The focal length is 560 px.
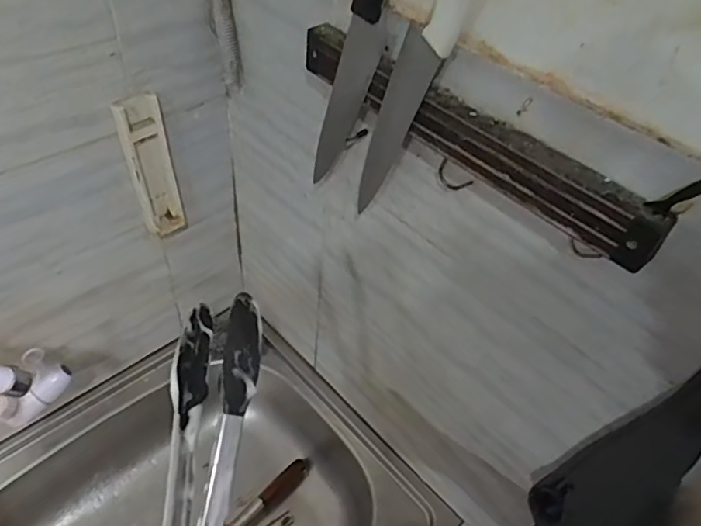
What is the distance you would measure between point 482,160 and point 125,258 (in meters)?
0.512

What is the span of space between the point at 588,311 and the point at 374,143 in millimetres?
228

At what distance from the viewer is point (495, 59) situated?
39.6 centimetres

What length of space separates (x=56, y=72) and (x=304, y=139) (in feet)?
0.816

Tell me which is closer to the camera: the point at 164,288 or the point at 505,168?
the point at 505,168

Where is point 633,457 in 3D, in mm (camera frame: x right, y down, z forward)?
(232, 160, 460)

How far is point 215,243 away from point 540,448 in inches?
21.56

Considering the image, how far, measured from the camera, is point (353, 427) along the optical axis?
32.46 inches

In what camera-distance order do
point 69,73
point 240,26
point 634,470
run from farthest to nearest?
point 240,26 → point 69,73 → point 634,470

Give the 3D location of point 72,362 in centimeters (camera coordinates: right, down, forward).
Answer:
(-37.5, 13.4, 75.5)

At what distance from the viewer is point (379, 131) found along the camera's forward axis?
48.8 cm

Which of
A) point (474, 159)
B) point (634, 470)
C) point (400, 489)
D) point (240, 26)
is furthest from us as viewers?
point (400, 489)

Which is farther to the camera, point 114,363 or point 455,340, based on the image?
point 114,363

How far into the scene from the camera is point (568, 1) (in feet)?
1.123

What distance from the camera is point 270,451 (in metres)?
0.919

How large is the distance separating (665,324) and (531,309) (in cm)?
10.8

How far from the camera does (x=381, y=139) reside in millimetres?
492

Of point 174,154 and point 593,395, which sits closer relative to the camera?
point 593,395

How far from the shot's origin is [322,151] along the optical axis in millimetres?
560

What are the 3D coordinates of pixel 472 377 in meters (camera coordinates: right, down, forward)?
(0.130, 0.122, 0.597)

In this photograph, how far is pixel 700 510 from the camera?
1.471 feet

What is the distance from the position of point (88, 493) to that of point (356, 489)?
1.315 feet

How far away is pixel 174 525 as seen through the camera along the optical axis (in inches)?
15.42
